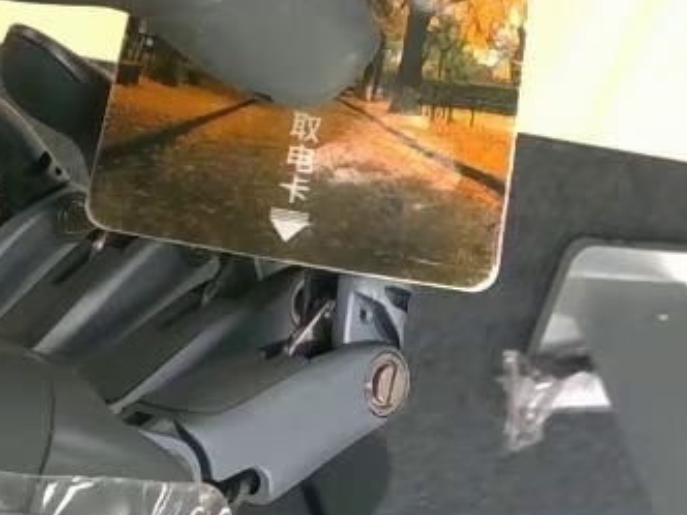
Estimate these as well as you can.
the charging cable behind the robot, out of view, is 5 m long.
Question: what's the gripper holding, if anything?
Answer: a card with a picture on it

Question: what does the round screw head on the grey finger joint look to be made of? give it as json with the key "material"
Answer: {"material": "metal"}

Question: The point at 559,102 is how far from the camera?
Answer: Approx. 14.7 in

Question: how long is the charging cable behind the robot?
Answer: the charging cable is 5 m long.

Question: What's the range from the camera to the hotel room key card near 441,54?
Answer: Approx. 5.0 in

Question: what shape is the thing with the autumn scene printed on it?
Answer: rectangle with rounded corners

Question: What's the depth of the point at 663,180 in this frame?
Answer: Approx. 52.5 in

